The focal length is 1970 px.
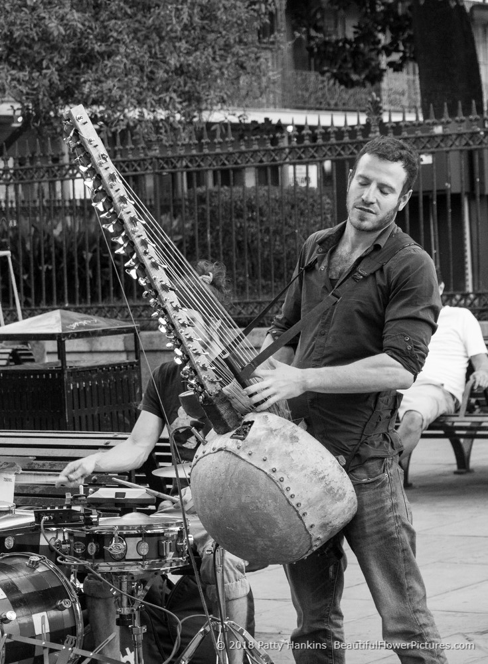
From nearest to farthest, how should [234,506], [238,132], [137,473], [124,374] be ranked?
[234,506]
[137,473]
[124,374]
[238,132]

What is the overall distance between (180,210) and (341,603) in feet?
42.9

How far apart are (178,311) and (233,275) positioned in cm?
1457

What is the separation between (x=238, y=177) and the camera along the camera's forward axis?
3126 centimetres

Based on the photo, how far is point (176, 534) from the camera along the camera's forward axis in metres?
6.30

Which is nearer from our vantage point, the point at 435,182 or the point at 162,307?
the point at 162,307

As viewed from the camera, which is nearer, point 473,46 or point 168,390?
point 168,390

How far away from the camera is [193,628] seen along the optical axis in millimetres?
7419

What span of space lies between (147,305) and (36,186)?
4.38 metres

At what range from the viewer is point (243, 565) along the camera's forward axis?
7355mm

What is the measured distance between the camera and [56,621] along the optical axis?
6285 millimetres

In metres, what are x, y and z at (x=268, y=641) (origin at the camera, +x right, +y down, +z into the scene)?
(0.10, 1.30, 8.28)

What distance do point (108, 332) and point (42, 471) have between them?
5.47m

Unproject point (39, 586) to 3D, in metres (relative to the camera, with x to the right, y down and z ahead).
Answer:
(-0.66, 0.82, 6.34)

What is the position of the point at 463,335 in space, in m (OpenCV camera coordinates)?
(1.56, 0.03, 14.00)

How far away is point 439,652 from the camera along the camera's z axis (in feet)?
18.1

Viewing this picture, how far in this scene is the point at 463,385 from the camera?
1409cm

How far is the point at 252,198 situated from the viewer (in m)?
21.5

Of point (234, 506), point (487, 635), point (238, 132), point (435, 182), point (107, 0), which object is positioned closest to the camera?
point (234, 506)

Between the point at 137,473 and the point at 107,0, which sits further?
the point at 107,0

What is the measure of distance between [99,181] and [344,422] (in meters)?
1.00

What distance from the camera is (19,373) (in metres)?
13.8

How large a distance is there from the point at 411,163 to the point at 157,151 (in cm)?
1436
